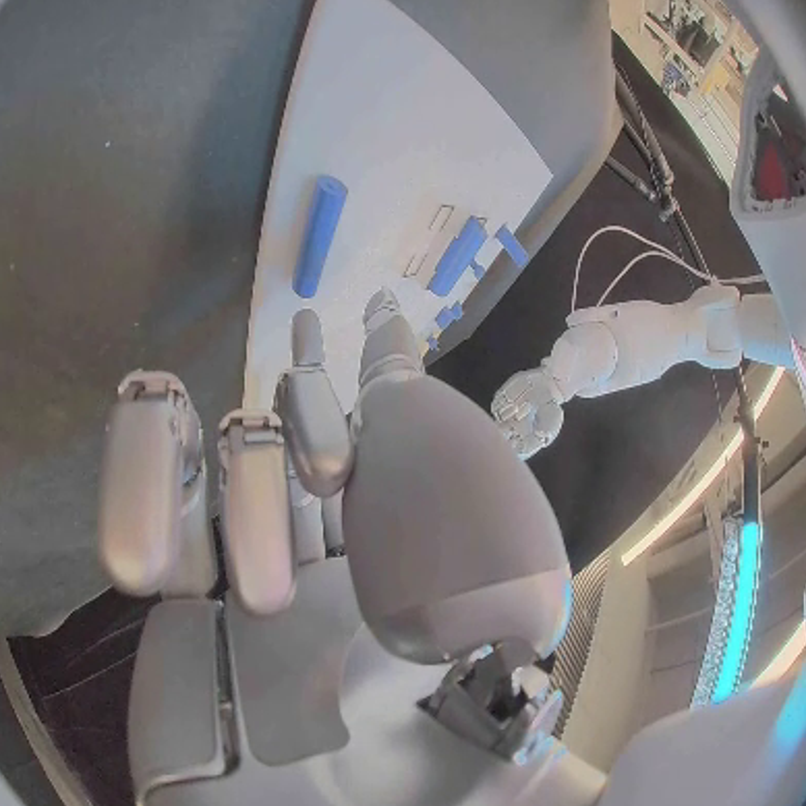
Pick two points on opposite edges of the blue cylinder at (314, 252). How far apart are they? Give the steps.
Actual size ≈ 5.0 cm
Endpoints: (304, 297), (333, 179)
Apparent size = √((333 − 304)² + (297 − 179)²) = 122 px
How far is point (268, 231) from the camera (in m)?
0.11
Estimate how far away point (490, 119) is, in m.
0.14
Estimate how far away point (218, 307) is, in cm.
12.5
